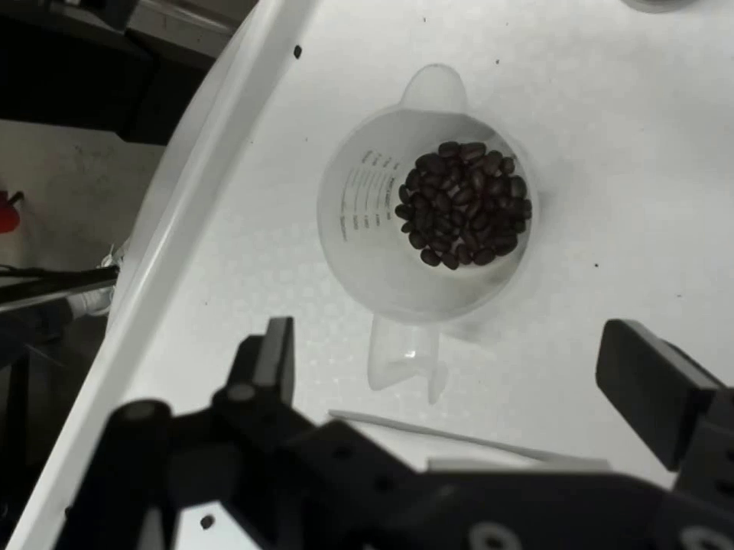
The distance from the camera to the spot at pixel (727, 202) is 25.1 cm.
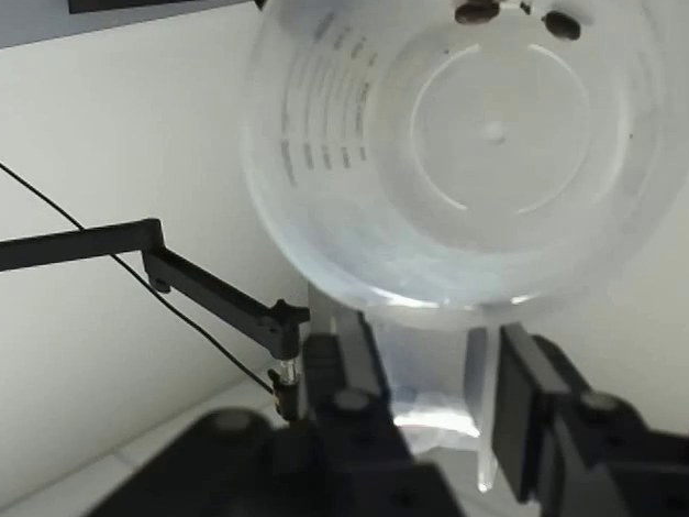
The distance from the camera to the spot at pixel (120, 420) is 290.6 cm.
